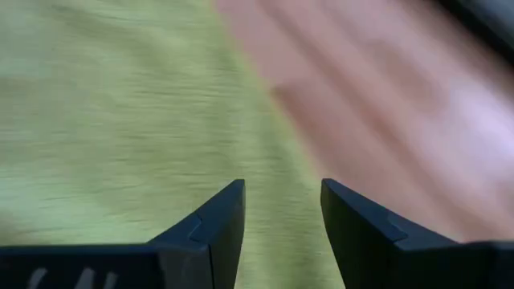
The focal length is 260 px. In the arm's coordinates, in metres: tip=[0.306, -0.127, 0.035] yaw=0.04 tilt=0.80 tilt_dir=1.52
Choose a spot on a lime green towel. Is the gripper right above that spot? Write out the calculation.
Lime green towel: pixel (140, 120)
Going straight down, the gripper lands at: (270, 210)
Offset right in the image ≈ -0.082 m
Offset up in the image ≈ 0.053 m
Image right, in the arm's axes = (cos(yaw), sin(yaw)) = (cos(0.04), sin(0.04)) = (0.999, 0.040)
Image up, in the arm's axes = (-sin(yaw), cos(yaw)) = (-0.040, 0.999)
Move = offset right · image right + offset up · image up = -0.082 · (0.999, 0.040) + 0.053 · (-0.040, 0.999) = (-0.084, 0.050) m
Goal = tip + move = (0.306, -0.127) + (-0.084, 0.050) = (0.222, -0.077) m
Length of the move = √((-0.084)² + 0.050²) = 0.098 m
Lined up (within 0.02 m)? 0.098 ≥ 0.02, so no
